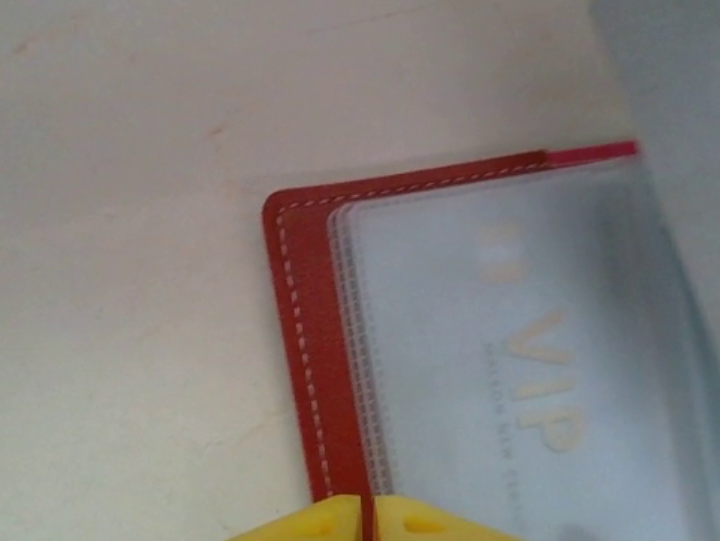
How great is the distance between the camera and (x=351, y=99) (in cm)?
12.3

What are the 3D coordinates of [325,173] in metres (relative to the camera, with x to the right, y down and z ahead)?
(-0.007, -0.020, 0.121)

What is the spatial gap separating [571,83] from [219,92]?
0.07 meters

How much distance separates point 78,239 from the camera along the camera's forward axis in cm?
11.6

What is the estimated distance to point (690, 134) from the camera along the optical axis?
0.267 feet

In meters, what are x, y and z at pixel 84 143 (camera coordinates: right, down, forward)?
(-0.055, -0.025, 0.118)

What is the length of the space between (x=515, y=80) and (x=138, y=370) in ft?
0.32

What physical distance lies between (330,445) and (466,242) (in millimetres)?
49

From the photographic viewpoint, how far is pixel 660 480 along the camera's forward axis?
11.7 centimetres

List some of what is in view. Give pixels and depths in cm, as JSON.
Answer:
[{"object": "red wallet", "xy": [306, 307], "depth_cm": 11.7}]

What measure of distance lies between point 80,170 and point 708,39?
10.9 cm

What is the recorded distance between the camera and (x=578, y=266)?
12.2 centimetres

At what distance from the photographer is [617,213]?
0.12 m

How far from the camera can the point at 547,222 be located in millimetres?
123

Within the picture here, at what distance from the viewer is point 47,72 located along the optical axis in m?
0.12
